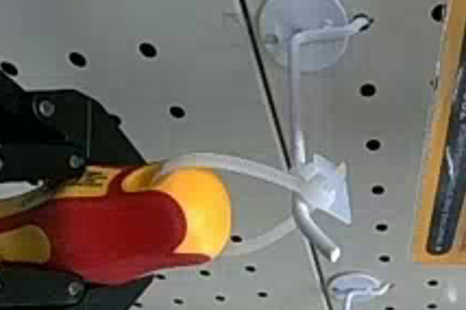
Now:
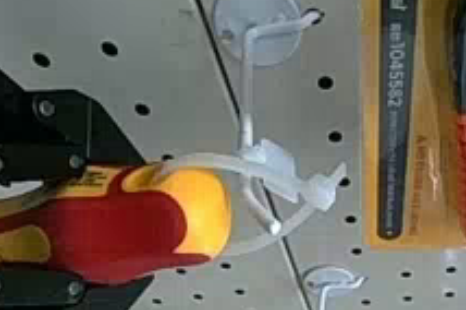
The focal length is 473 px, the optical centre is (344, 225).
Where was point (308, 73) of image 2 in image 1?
[350, 80]
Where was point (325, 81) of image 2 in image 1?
[368, 89]
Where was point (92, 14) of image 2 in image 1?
[132, 8]
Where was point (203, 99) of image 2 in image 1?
[240, 99]
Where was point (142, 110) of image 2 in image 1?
[177, 112]
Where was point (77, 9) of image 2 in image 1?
[116, 3]
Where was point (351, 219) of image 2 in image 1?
[382, 227]
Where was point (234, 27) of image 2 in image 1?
[279, 31]
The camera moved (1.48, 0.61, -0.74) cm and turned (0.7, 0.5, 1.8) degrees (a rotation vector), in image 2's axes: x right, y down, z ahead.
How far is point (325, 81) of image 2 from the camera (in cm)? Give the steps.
In image 1: (368, 89)
Lens distortion: small
Without the rotation = (368, 89) rotated by (-0.7, -0.5, -1.8) degrees = (360, 95)
Parallax in x = 360 - 325 = 35 px
Pixels from centre = 360 - 344 = 16 px
Depth = (focal length · move right - pixels from centre · move ahead) / parallax = (473 · 1.48 - 16 · (-0.74)) / 35 = (700.04 - (-11.84)) / 35 = 711.88 / 35 = 20.3 cm
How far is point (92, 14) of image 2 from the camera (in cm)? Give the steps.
In image 1: (132, 8)
Lens distortion: small
Without the rotation = (132, 8) rotated by (-0.7, -0.5, -1.8) degrees = (122, 21)
Parallax in x = 122 - 92 = 30 px
Pixels from centre = 122 - 344 = -222 px
Depth = (focal length · move right - pixels from centre · move ahead) / parallax = (473 · 1.48 - (-222) · (-0.74)) / 30 = (700.04 - 164.28) / 30 = 535.76 / 30 = 17.9 cm
